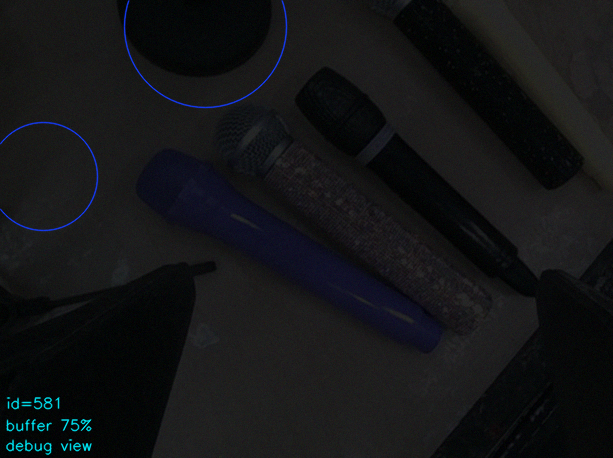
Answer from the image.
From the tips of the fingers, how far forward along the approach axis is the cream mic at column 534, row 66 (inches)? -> 11.6
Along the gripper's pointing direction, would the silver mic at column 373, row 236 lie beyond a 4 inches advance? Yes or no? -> yes
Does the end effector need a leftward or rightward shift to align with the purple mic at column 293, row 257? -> left
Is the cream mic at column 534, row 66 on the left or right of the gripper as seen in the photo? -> right
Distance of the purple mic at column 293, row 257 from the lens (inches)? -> 15.4
